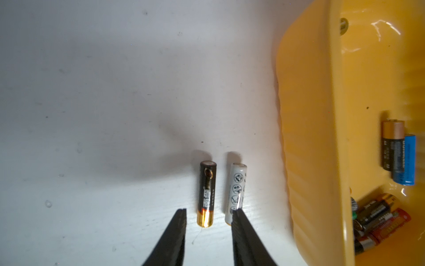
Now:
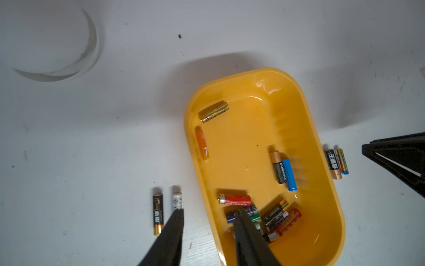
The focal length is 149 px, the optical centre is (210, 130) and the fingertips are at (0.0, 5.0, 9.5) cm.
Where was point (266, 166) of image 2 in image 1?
[372, 142]
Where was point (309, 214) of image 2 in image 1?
[419, 219]
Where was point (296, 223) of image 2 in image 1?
[399, 230]
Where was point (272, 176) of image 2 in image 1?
[376, 158]
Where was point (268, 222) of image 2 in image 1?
[367, 223]
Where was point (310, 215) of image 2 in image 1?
[419, 221]
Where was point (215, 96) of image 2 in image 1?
out of view
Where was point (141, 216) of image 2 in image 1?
[175, 194]
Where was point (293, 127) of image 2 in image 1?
out of view
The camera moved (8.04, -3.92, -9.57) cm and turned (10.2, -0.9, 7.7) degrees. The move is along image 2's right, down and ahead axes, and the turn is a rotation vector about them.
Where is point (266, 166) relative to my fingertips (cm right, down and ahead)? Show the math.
Same point in image 1: (372, 142)
Lens distortion: small
Corrected for the turn = (372, 142) rotated by (-10.2, 0.9, -7.7) degrees = (382, 147)
Parallax in x = 382 − 266 = 116 px
Pixels from centre = 382 − 210 = 172 px
Depth = (focal length × move right − pixels from centre × move ahead) ÷ parallax = (149 × 8.04 − 172 × (-9.57)) ÷ 116 = (1197.96 − (-1646.04)) ÷ 116 = 2844 ÷ 116 = 24.5 cm
Right of the camera ≈ 9.2 cm
Down from the camera ≈ 5.5 cm
Offset = (right, down, depth) − fingertips = (9.2, 5.5, 24.5) − (0.0, 5.0, 9.5) = (9.2, 0.5, 15.0) cm
Between the fingers? no
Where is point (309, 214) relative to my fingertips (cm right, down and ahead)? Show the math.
Same point in image 1: (419, 219)
Lens distortion: small
Corrected for the turn = (419, 219) rotated by (-10.2, 0.9, -7.7) degrees = (465, 227)
Parallax in x = 465 − 309 = 156 px
Pixels from centre = 465 − 210 = 255 px
Depth = (focal length × move right − pixels from centre × move ahead) ÷ parallax = (149 × 8.04 − 255 × (-9.57)) ÷ 156 = (1197.96 − (-2440.35)) ÷ 156 = 3638.31 ÷ 156 = 23.3 cm
Right of the camera ≈ 15.5 cm
Down from the camera ≈ 12.2 cm
Offset = (right, down, depth) − fingertips = (15.5, 12.2, 23.3) − (0.0, 5.0, 9.5) = (15.5, 7.2, 13.8) cm
Between the fingers? no
